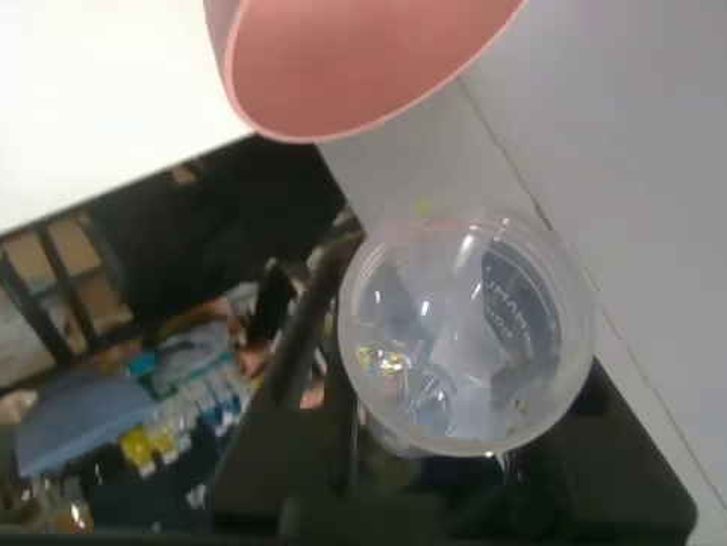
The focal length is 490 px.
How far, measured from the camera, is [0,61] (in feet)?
0.69

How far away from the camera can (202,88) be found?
0.951ft

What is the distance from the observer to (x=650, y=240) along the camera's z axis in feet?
1.04

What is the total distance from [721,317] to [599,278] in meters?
0.09

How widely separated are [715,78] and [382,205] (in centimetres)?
32.9

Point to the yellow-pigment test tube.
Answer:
(464, 334)

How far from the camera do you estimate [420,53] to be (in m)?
0.26

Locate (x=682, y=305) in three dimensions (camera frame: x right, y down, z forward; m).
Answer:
(0.213, 0.022, 0.318)

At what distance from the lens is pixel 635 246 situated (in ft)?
1.07

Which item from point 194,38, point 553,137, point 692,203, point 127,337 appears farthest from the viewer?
point 127,337

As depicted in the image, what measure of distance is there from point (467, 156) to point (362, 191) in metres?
0.15

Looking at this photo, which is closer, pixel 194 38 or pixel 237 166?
pixel 194 38

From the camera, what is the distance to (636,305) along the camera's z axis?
1.138 feet

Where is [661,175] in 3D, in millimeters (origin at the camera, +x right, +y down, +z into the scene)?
(184, -60, 296)

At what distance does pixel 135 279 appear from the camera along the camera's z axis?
99.8 cm

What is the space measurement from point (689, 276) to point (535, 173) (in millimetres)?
131

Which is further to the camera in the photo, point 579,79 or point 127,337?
point 127,337

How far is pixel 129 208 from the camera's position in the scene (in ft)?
3.29
